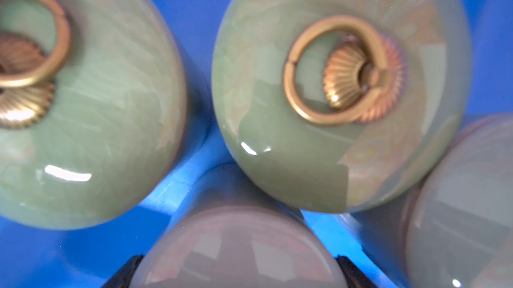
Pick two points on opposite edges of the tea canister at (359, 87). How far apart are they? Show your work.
Real size ≈ 7.4 cm
Endpoints: (212, 87), (468, 87)
Size in the image = 468 - 212 = 256 px
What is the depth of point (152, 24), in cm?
6.1
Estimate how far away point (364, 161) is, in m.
0.064
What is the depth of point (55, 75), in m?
0.055
